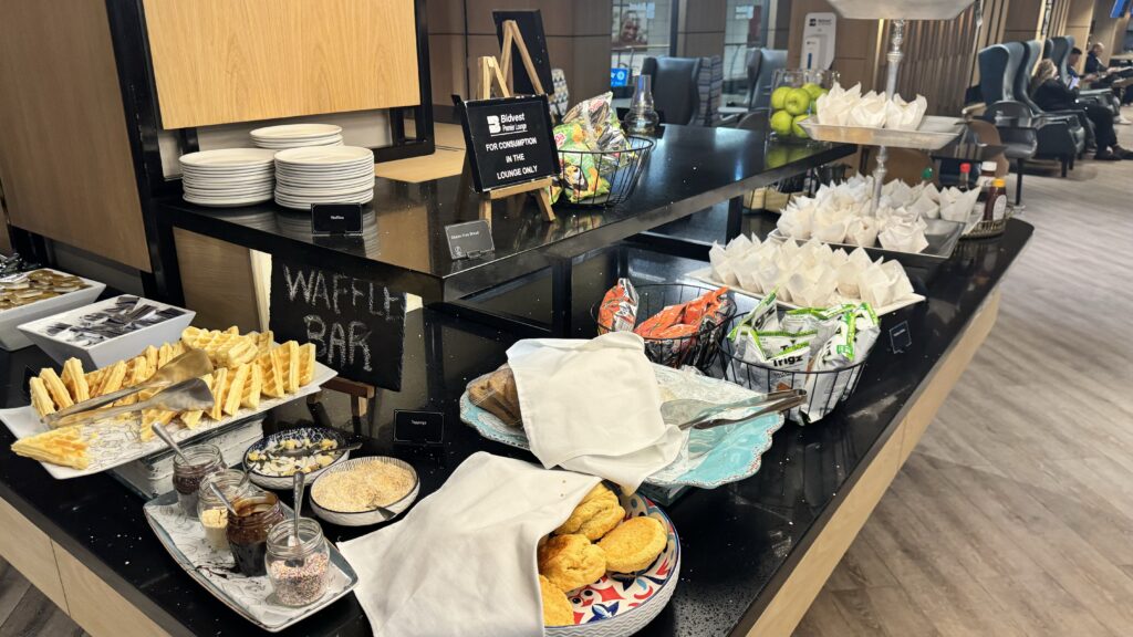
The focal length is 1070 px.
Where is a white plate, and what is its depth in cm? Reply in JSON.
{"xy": [879, 311], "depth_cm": 182.9}
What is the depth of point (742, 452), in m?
1.326
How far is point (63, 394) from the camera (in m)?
1.440
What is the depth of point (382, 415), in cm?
160.0
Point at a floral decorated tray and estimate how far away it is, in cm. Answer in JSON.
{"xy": [700, 447], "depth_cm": 135.0}
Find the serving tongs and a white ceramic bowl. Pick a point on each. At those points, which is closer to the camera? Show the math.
Serving tongs: pixel (156, 380), depth: about 147.8 cm
White ceramic bowl: pixel (110, 345), depth: about 163.0 cm
Comparison: 147.8 < 163.0
Closer: serving tongs
